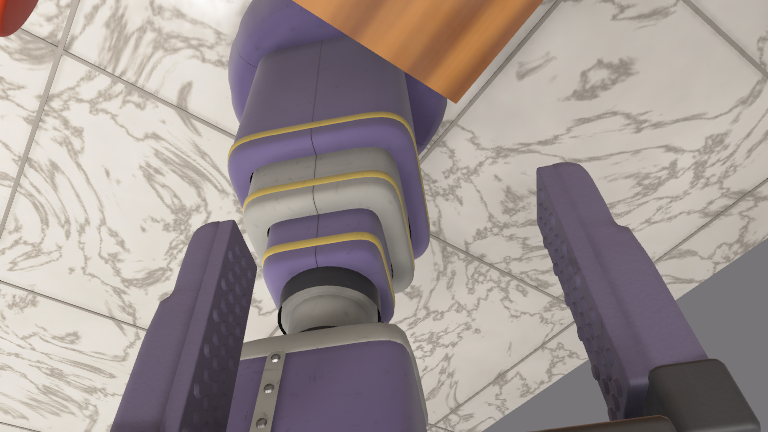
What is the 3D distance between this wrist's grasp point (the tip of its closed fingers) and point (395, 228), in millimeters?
570

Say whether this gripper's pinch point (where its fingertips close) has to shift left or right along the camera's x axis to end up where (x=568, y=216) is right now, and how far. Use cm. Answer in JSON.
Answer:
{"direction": "right", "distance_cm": 3.5}

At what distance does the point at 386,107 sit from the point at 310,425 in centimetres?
44.0

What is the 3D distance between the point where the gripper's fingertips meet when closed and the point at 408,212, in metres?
0.669

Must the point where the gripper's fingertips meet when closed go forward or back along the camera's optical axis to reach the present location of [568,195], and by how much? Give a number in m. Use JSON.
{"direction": "back", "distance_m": 0.019}

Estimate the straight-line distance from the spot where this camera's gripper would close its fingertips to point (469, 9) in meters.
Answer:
0.280

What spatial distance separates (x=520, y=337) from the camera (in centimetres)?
184.0

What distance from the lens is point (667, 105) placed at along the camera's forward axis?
1.292 metres

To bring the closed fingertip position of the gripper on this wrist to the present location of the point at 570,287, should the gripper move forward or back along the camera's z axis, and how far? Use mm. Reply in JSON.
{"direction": "back", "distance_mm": 24}

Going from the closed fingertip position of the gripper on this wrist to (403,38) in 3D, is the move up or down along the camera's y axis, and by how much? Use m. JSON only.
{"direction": "up", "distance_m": 0.122}

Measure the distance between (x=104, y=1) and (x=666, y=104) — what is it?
123.9cm

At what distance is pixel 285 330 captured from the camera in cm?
65.2

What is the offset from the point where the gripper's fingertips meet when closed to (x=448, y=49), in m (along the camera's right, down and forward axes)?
(0.044, -0.117, 0.254)

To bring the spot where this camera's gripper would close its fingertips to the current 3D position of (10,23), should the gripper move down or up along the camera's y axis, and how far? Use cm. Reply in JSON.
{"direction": "up", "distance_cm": 9.5}

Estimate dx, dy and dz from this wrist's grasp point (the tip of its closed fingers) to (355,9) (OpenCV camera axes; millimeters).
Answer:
(-20, -137, 234)

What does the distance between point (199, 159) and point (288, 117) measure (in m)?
0.654

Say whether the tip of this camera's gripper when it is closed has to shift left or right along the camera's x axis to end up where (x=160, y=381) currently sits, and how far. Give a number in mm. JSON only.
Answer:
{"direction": "left", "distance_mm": 39}

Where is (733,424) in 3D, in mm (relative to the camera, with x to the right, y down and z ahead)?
(45, 27, 71)

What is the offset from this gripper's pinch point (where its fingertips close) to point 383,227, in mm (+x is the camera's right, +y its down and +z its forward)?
(-2, 14, 568)

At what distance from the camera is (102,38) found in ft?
3.729
